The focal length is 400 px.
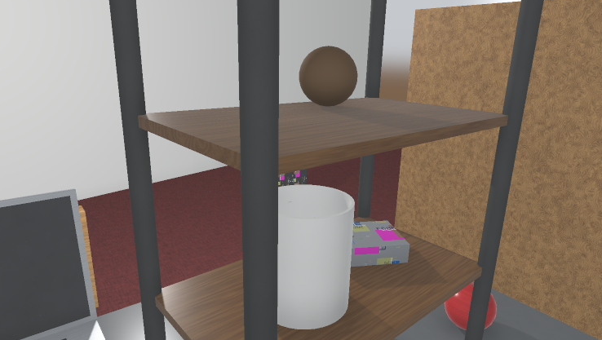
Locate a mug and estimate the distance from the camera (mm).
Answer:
(313, 255), 344 mm

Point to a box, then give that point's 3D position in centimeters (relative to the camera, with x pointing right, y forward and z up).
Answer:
(378, 245), at (9.3, 47.3, -9.0)

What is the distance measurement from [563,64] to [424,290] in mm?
595

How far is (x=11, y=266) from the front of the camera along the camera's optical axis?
1.916ft

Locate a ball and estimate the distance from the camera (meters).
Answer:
(328, 76), 0.417 meters

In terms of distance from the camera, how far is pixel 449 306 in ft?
2.142

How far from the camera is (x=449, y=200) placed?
3.277 feet

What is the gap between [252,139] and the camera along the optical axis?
0.676 feet

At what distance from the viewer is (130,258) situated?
2.071m

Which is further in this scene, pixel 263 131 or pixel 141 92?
pixel 141 92

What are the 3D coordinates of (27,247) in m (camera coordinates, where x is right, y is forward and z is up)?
(-0.403, 0.594, -0.114)

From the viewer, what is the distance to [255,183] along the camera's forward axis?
0.212 m

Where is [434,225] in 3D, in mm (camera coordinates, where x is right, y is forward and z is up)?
(357, 1047, -148)

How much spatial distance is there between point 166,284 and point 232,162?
5.864ft

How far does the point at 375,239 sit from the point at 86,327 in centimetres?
49.0

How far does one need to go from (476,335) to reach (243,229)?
416mm

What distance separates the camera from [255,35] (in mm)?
191

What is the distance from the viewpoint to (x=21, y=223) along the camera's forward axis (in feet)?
1.925

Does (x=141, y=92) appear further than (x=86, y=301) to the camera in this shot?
No

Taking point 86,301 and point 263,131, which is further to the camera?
point 86,301
